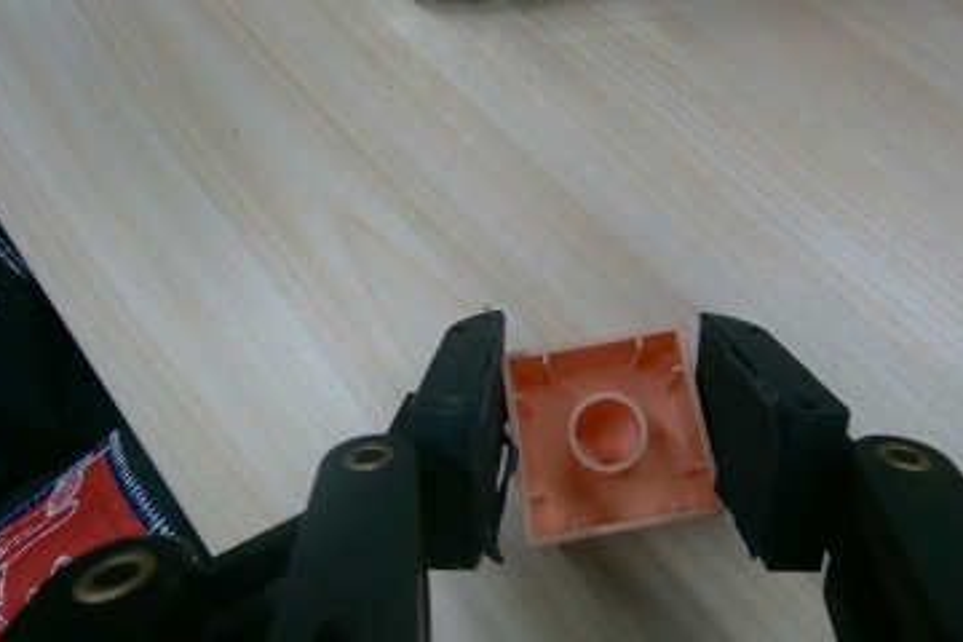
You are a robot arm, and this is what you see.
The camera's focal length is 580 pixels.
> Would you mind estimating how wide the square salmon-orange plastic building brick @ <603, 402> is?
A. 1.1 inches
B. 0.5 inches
A. 1.1 inches
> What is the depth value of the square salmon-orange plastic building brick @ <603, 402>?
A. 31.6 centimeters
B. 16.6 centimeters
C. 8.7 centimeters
C. 8.7 centimeters
